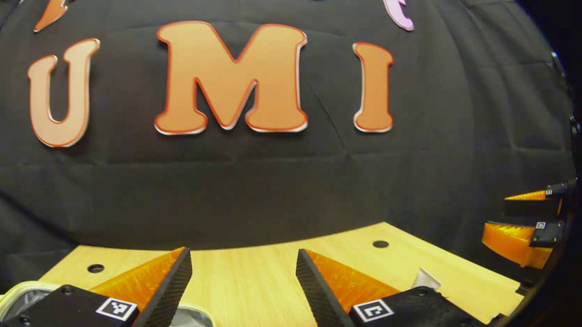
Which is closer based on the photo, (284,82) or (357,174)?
(284,82)

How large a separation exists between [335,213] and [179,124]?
0.566 metres

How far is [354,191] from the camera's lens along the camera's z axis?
2.375 feet

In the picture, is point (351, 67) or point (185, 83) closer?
point (185, 83)

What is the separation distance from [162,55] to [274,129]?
1.167ft

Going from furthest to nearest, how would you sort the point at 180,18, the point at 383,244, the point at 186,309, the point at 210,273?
the point at 383,244 > the point at 210,273 > the point at 180,18 > the point at 186,309

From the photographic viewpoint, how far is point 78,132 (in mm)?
375

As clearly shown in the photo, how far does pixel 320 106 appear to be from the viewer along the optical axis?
0.597 metres

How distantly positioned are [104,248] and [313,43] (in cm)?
96.4

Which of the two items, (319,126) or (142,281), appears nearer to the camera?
(142,281)

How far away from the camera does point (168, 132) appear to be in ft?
1.553

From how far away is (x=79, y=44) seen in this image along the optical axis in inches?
11.91

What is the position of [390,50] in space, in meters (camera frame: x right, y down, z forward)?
(0.369, -0.431, 0.635)

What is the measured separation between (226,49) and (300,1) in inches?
11.48

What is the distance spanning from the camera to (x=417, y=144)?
0.786m

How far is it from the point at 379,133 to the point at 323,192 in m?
0.290

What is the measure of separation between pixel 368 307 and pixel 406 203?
901 millimetres

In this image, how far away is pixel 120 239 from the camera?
50.2cm

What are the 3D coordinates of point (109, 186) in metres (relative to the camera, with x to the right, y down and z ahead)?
(-0.480, 0.075, 0.452)

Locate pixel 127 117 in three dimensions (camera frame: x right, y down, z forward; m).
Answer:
(-0.391, -0.129, 0.427)

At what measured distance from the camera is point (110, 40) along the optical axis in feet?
1.138

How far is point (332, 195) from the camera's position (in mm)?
695

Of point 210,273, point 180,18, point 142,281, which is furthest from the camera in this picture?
point 210,273
